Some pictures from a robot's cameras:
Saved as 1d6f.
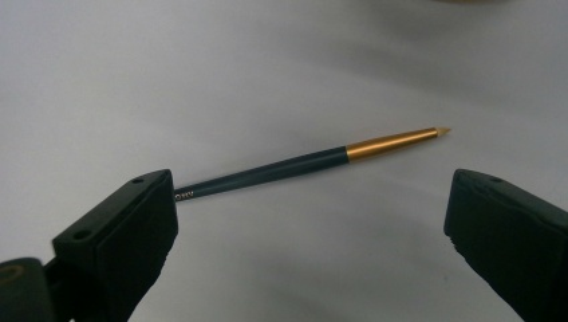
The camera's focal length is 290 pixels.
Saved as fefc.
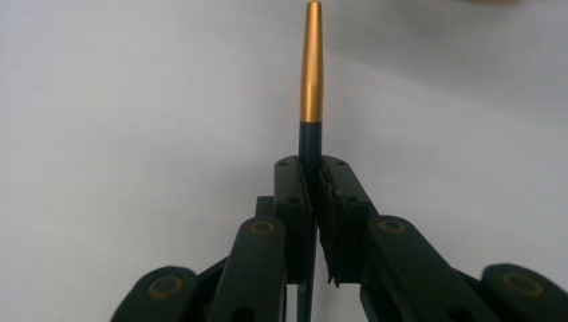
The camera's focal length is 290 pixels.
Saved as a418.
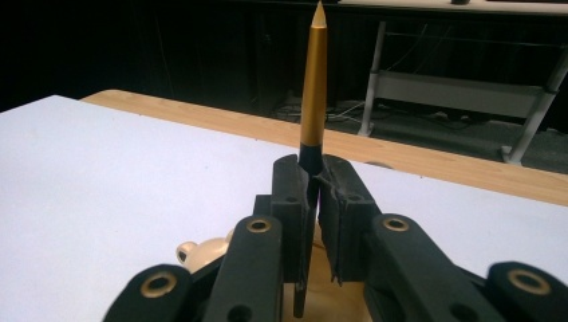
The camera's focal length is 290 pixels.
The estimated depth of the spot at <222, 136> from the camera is 39.0 cm.
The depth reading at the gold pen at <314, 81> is 7.8 cm.
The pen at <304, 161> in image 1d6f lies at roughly 12.5 cm from the camera.
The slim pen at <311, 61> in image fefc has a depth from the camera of 8.0 cm.
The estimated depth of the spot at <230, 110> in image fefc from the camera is 12.7 cm.
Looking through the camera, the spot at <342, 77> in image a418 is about 196.8 cm away.
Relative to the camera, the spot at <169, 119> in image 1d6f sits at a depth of 13.9 cm.
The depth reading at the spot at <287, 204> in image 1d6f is 13.3 cm.
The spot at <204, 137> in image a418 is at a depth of 38.5 cm.
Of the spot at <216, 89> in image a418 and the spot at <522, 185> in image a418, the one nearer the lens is the spot at <522, 185> in image a418.
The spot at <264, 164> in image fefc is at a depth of 13.0 cm.
